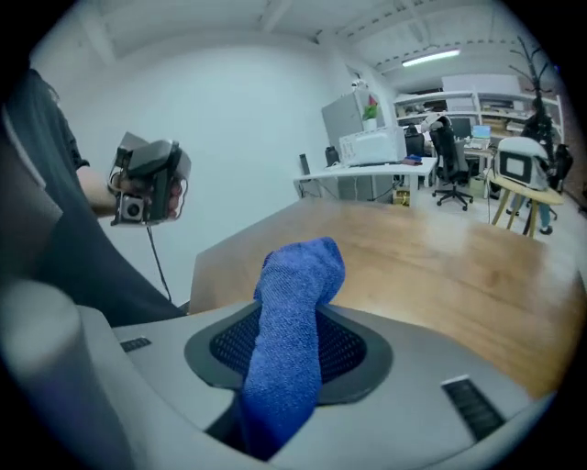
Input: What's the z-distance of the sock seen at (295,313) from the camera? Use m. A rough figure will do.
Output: 0.09 m
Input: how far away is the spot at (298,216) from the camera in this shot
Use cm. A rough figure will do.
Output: 53 cm
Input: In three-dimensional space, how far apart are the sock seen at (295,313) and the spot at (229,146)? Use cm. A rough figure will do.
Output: 141 cm
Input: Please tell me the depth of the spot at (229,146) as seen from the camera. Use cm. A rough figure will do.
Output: 106 cm
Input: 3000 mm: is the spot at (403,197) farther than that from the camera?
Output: Nope
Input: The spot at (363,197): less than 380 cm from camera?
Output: Yep
